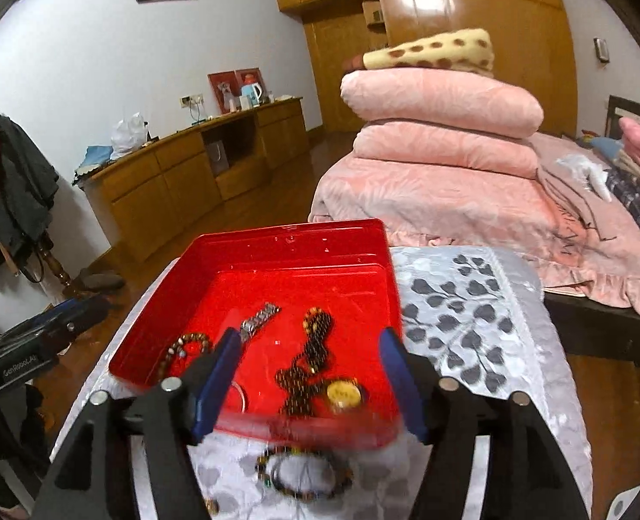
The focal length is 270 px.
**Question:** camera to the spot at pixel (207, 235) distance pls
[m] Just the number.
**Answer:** 0.337

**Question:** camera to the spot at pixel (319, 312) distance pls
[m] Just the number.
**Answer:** 0.266

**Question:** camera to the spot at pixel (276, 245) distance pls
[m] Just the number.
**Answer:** 0.336

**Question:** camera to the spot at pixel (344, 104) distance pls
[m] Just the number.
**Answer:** 3.348

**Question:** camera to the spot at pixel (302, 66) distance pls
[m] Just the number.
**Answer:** 3.003

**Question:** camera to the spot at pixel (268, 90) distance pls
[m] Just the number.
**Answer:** 2.575

